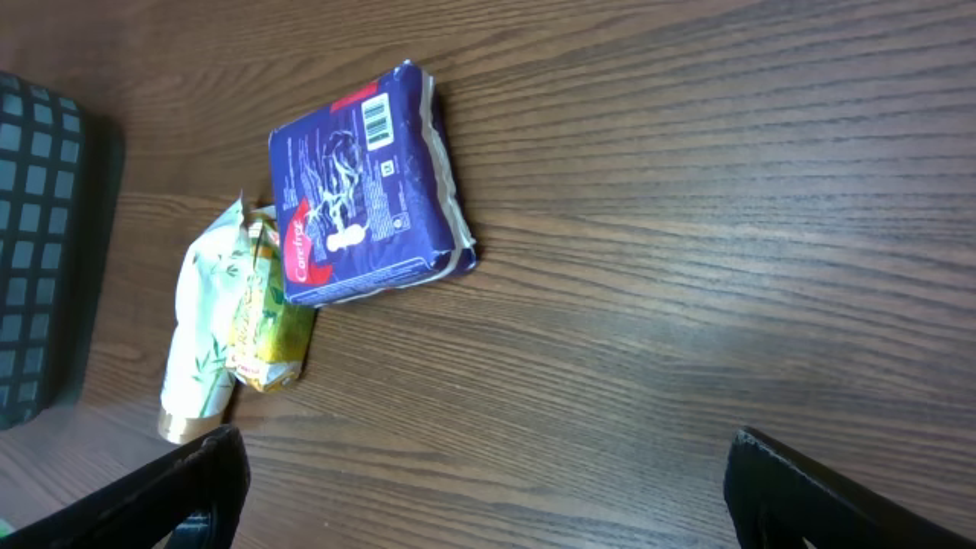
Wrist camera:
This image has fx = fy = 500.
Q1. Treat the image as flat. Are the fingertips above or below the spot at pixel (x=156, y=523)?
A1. Above

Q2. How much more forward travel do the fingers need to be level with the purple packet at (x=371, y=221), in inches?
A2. 8.2 in

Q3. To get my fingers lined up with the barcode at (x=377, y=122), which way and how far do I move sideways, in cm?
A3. Left 6.5 cm

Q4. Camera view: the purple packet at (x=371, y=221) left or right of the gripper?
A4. Left

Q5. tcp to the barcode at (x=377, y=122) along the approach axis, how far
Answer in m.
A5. 0.235 m

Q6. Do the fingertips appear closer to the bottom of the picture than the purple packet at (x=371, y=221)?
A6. Yes

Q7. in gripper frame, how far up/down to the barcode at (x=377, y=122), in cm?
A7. Up 3.0 cm

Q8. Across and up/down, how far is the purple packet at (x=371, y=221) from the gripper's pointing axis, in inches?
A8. Left 2.7 in, down 0.9 in

